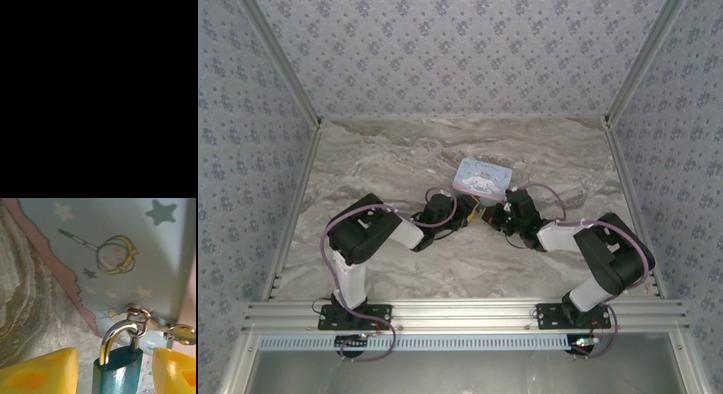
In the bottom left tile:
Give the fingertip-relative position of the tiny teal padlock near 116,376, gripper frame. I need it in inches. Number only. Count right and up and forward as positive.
[0.0, -0.1, -0.3]
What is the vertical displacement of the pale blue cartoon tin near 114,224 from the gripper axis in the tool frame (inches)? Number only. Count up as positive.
2.4
